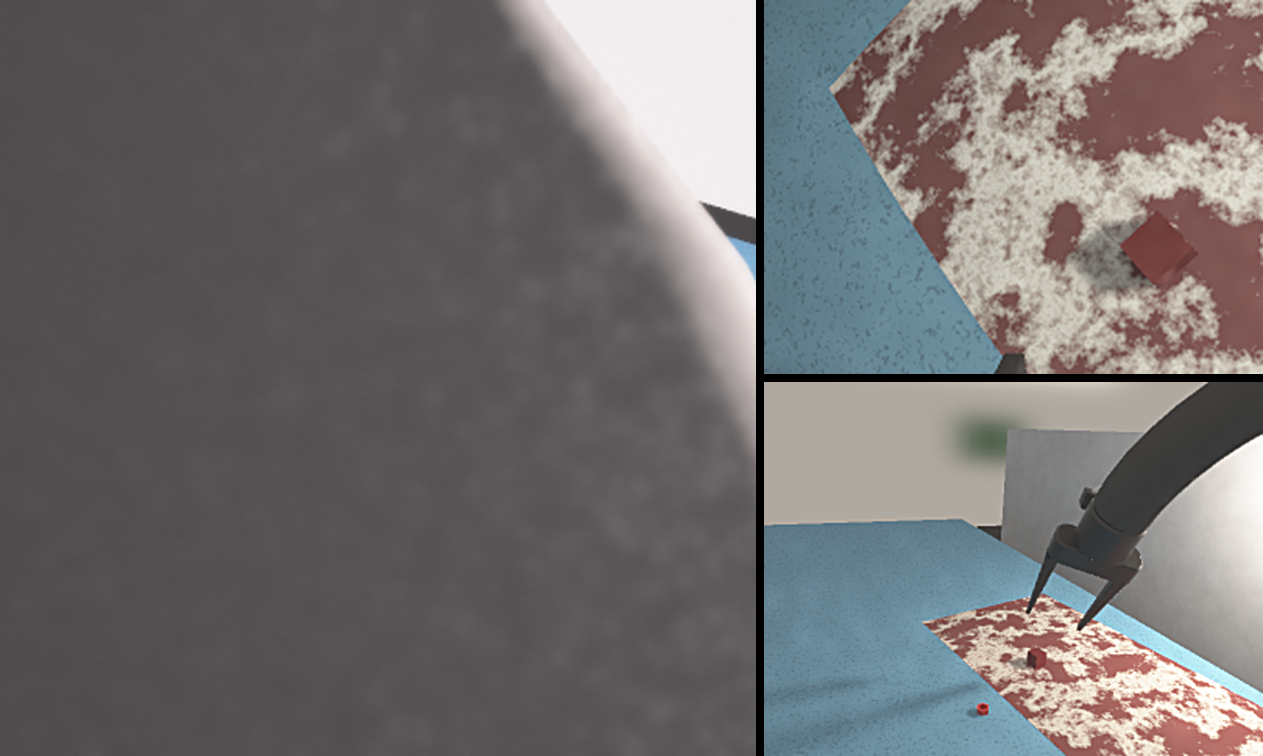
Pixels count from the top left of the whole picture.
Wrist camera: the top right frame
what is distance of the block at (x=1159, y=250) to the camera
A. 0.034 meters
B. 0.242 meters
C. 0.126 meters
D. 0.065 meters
B
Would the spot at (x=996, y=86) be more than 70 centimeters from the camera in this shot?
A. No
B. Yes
A
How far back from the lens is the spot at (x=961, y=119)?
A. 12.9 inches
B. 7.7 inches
A
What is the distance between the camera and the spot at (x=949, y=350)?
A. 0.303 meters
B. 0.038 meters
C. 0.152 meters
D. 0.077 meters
A
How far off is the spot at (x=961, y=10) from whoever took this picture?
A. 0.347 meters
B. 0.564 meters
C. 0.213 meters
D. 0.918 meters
A
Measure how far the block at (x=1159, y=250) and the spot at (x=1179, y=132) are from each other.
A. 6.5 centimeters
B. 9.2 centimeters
A
